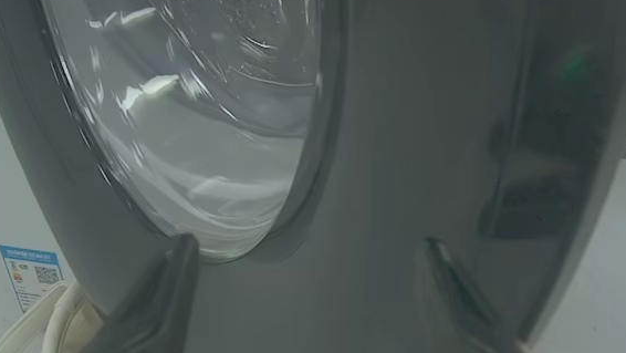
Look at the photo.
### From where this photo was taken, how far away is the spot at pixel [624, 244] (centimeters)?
90.2 centimeters.

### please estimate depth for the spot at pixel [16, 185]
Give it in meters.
0.531 meters from the camera.

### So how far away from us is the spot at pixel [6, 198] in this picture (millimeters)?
The depth is 543 millimeters.

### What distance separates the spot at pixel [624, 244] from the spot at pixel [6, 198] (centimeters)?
That's roughly 90.6 centimeters.

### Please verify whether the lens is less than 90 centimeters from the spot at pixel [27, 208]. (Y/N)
Y.

